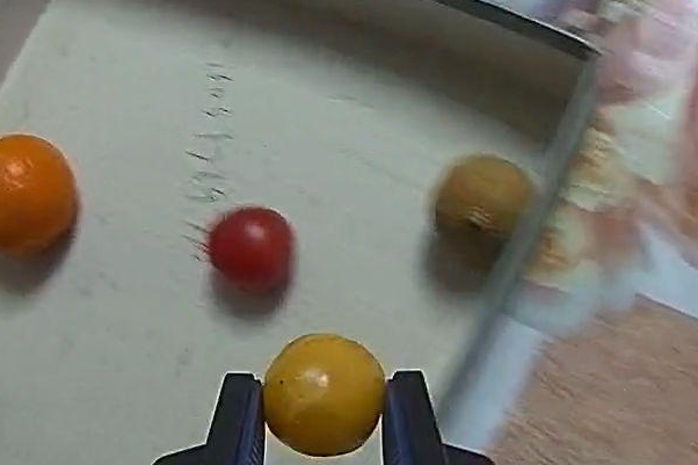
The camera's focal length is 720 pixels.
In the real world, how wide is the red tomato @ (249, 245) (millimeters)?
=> Around 23 millimeters across.
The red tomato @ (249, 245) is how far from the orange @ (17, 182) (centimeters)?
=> The distance is about 7.7 centimeters.
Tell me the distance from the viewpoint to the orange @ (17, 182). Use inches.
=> That's 7.9 inches.
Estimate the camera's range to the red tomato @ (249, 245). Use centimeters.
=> Depth: 18.0 centimeters.
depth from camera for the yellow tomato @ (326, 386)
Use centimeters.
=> About 11.5 centimeters.
